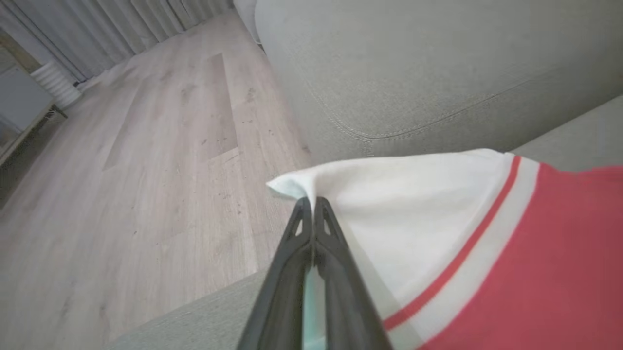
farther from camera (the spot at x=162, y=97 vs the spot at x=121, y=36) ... the spot at x=121, y=36
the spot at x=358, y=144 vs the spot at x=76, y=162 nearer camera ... the spot at x=358, y=144
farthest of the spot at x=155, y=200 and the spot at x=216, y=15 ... the spot at x=216, y=15
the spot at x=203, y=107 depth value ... 4.1 feet
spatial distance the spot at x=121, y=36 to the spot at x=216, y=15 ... 3.4 feet
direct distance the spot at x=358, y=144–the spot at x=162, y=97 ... 5.4 feet
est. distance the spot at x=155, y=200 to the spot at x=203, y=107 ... 2.0 feet
